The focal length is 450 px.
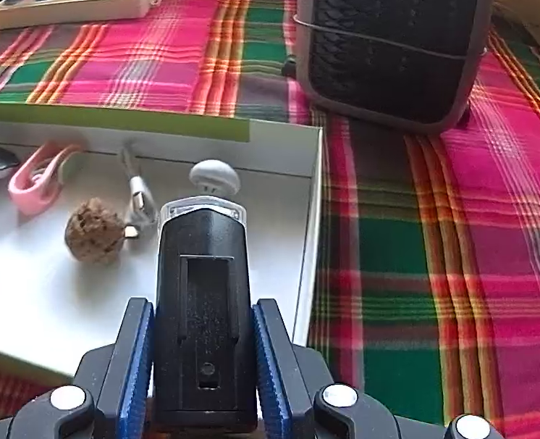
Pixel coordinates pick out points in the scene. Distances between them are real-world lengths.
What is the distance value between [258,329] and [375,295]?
0.112m

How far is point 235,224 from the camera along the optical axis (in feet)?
0.422

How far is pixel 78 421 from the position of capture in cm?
7.0

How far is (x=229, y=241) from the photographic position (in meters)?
0.123

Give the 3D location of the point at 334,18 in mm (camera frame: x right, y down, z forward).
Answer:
(41, -115, 239)

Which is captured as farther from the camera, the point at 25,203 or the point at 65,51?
the point at 65,51

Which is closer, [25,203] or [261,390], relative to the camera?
[261,390]

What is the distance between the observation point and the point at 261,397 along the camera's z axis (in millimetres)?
97

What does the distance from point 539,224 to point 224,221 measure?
21.3 cm

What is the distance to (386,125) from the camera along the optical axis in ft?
0.922

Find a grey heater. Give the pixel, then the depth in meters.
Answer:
(392, 21), 0.229 meters

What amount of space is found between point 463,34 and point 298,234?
0.478 ft

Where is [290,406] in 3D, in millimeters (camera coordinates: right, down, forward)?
(5, 34, 77)

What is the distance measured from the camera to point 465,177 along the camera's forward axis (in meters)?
0.262

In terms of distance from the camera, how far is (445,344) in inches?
7.42

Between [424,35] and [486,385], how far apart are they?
0.183 meters

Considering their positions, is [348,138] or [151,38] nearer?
[348,138]

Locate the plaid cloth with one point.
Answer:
(527, 293)

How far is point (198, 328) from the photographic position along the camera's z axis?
4.21 inches
